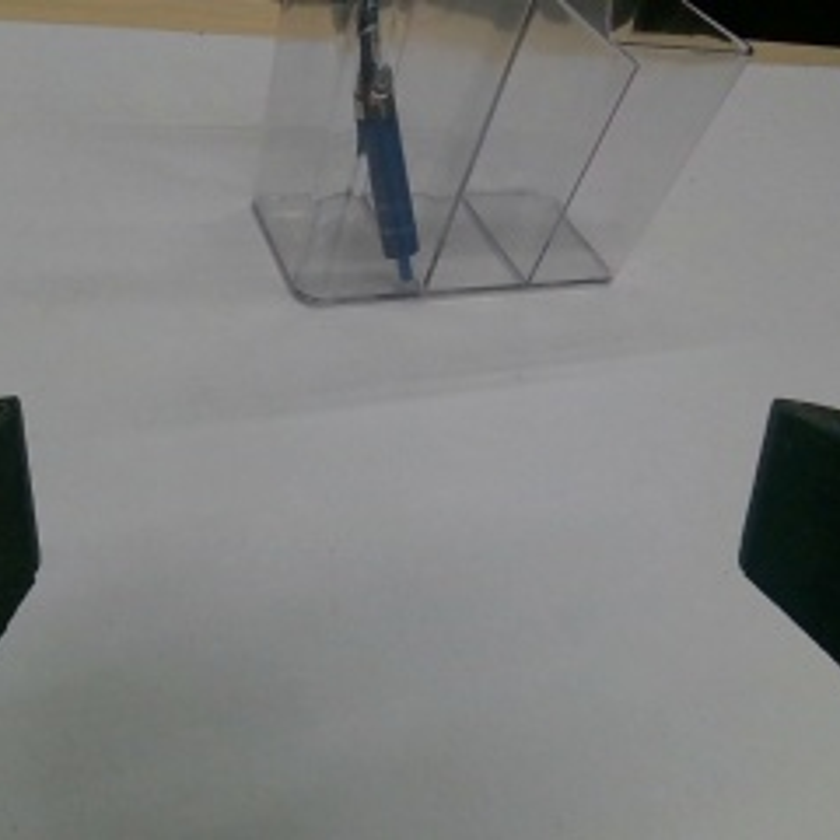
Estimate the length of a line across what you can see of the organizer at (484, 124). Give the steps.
Real span: about 13.3 cm
Edge pixels: (264, 152), (687, 152)
Span in pixels = 687 - 264 = 423 px
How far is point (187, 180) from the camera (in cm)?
26.9
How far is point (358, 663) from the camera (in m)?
0.165
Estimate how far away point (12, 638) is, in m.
0.152
